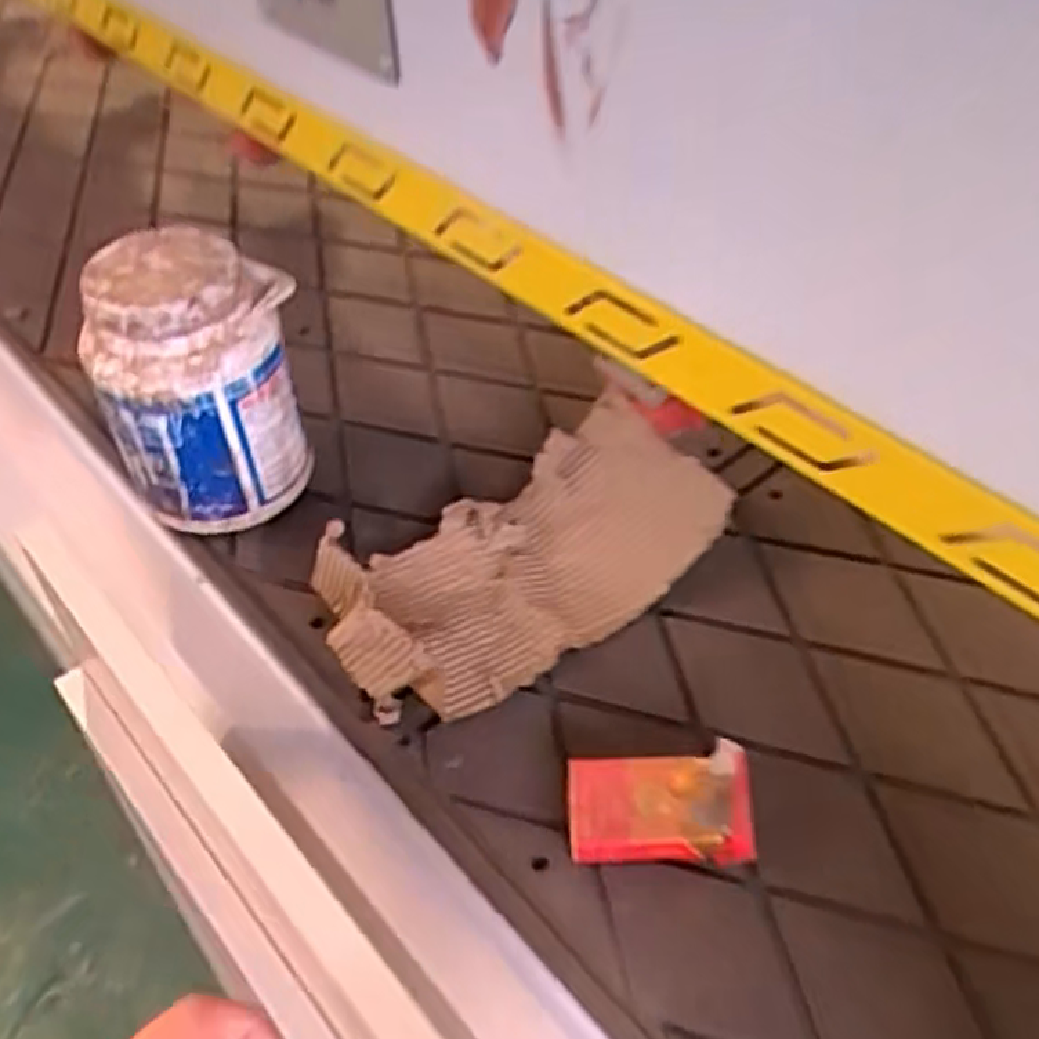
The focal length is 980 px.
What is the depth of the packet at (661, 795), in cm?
59.1
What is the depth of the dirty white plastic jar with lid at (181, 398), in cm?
71.1
